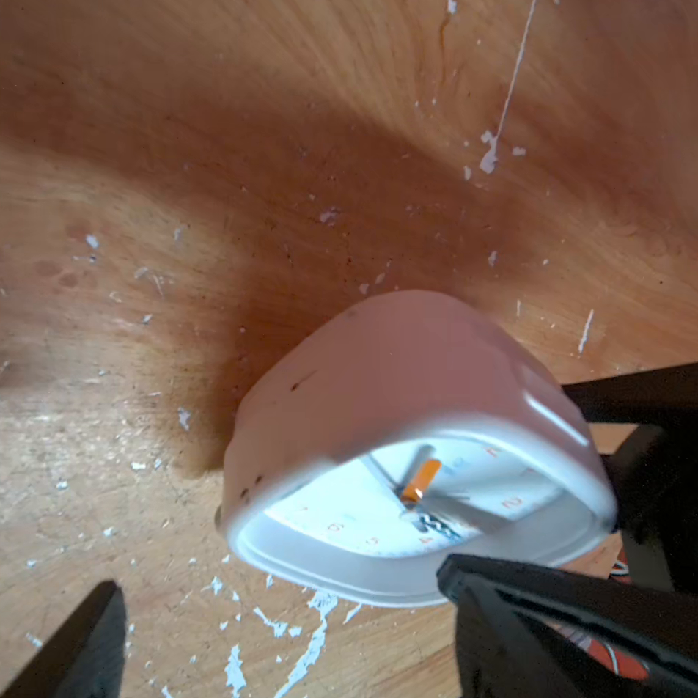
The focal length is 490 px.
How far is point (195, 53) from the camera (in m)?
0.115
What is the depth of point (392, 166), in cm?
16.4
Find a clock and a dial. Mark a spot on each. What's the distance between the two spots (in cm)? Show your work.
Clock: pixel (363, 437), depth ≈ 11.8 cm
Dial: pixel (421, 495), depth ≈ 17.3 cm
Difference in the image plane ≈ 4.2 cm
Depth difference = 17.3 - 11.8 = 5.5 cm
Total distance = √(difference in the image plane² + depth difference²) = √(4.2² + 5.5²) = 6.9 cm
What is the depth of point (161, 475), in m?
0.149
